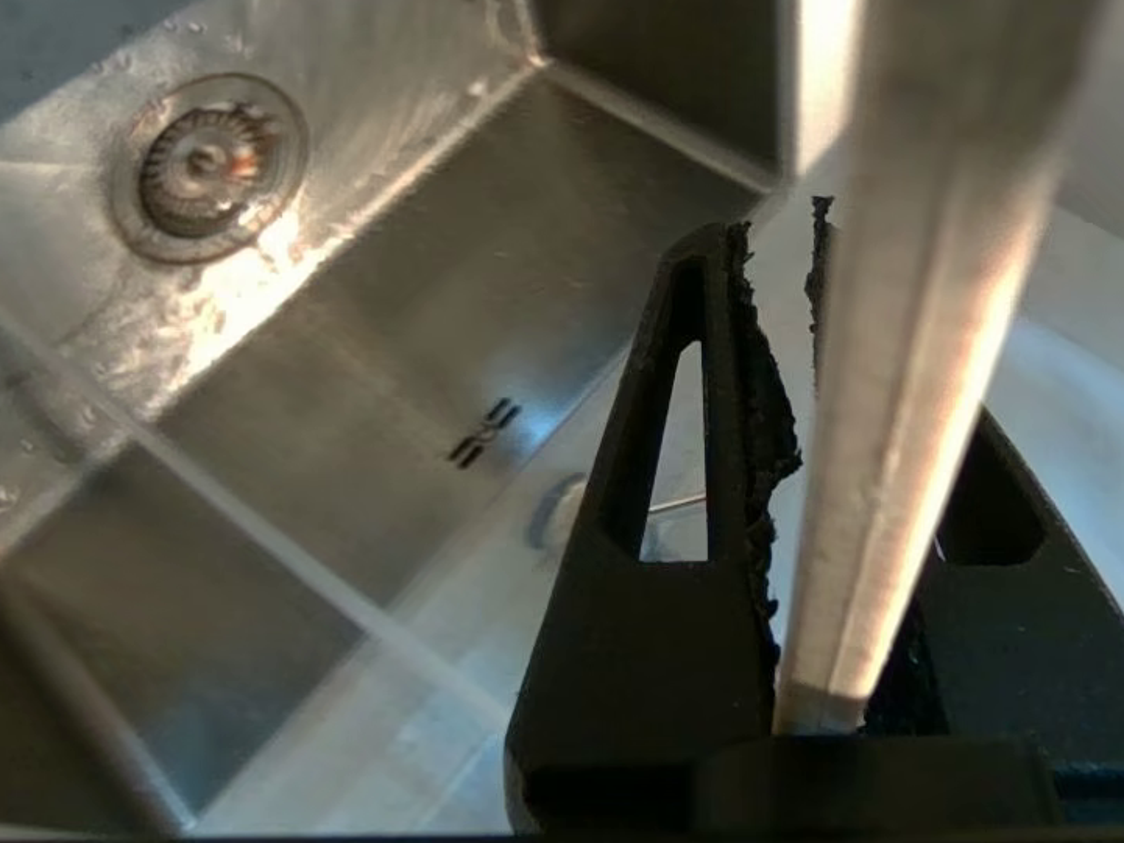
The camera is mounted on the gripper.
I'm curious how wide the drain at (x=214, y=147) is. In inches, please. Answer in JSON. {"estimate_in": 4.5}
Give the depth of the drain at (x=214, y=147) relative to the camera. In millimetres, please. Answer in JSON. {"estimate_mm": 549}
